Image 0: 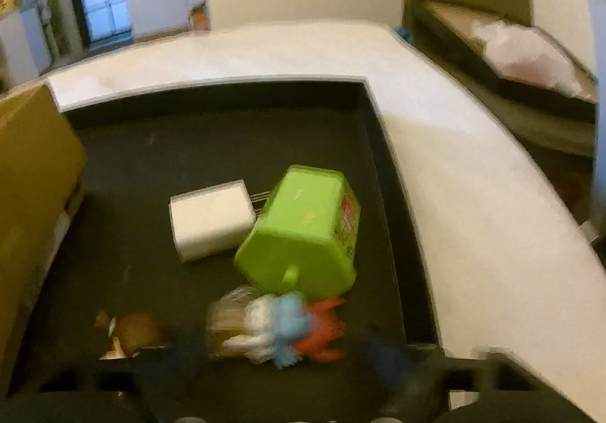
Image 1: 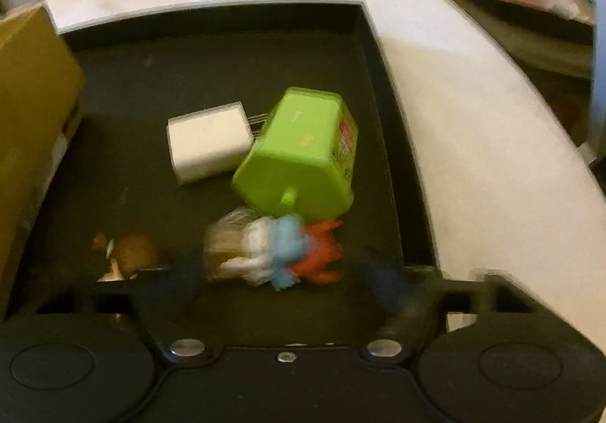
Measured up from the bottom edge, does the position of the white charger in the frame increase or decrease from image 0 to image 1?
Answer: Increase
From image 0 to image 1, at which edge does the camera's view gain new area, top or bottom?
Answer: Bottom
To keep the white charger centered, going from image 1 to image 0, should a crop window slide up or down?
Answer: Down
